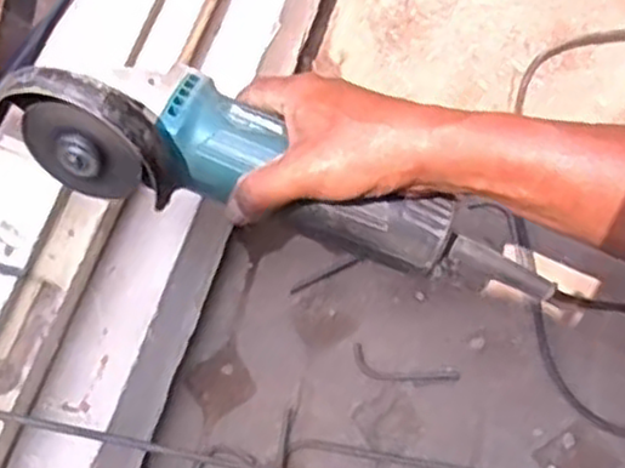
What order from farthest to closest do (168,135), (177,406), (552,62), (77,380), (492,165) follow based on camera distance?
(552,62), (177,406), (77,380), (168,135), (492,165)

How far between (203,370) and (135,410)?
9.6 centimetres

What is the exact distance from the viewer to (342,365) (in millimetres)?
728

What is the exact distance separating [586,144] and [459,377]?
32.6cm

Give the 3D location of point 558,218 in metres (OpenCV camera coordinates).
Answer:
(0.130, -0.008, 0.451)

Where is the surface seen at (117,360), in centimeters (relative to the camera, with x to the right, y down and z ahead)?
(-15.1, 9.8, 66.4)

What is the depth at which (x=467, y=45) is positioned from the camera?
82.7cm

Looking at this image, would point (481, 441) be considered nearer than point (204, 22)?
Yes

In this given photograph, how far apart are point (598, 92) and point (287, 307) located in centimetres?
35.3

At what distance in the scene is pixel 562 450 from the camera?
68.4 cm

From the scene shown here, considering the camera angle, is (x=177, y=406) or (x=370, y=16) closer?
(x=177, y=406)

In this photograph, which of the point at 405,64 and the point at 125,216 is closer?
the point at 125,216

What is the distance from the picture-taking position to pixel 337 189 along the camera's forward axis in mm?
473

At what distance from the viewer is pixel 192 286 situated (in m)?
0.708

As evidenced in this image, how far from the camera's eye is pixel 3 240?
651 millimetres

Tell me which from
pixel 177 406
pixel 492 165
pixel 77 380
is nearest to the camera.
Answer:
pixel 492 165

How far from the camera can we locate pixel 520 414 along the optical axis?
2.299 feet

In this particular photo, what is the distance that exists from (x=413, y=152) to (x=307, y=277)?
32.1cm

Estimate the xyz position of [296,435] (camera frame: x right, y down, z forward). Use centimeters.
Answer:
(-1.3, 16.6, 70.5)

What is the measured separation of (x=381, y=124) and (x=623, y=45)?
44.2 cm

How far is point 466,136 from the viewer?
1.475ft

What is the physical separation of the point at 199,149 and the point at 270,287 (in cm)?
27.6

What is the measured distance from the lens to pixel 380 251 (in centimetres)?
51.4
